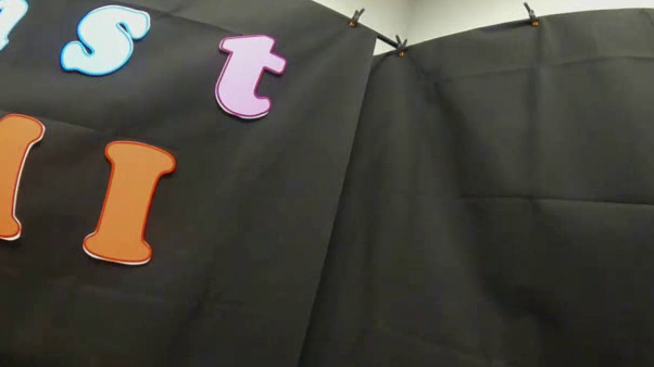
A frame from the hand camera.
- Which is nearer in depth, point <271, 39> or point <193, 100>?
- Point <193, 100>.
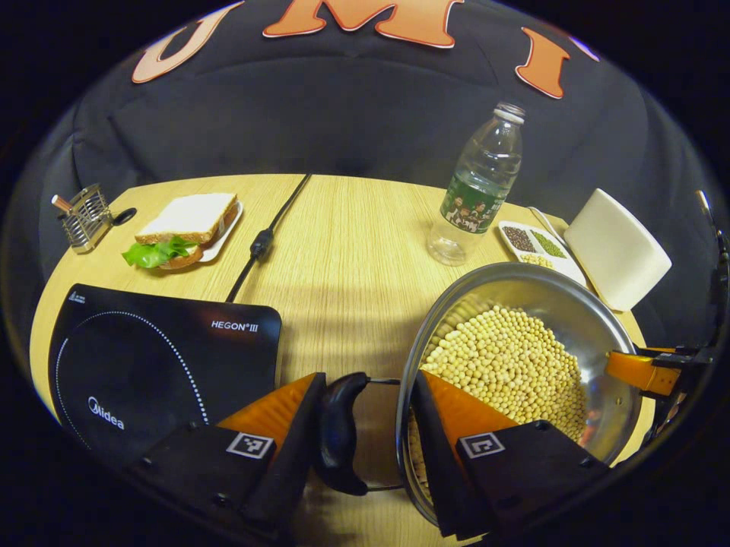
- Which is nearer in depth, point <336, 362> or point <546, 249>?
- Point <336, 362>.
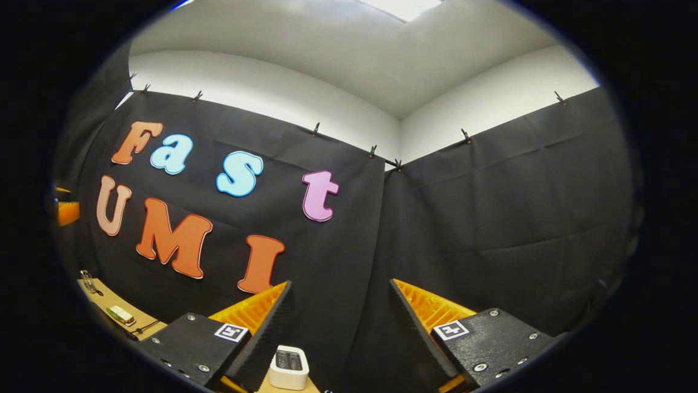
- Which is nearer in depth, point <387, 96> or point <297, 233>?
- Point <297, 233>.
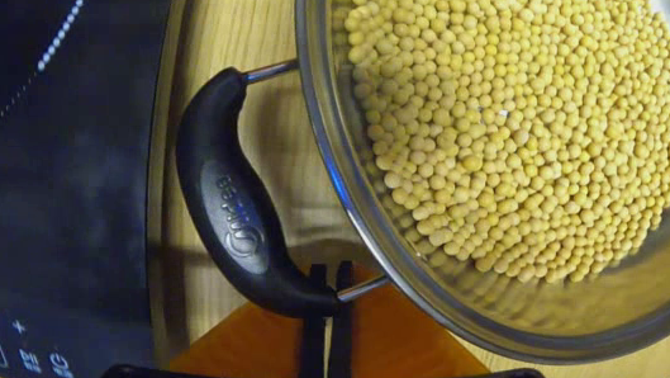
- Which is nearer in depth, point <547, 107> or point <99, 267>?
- Point <99, 267>.
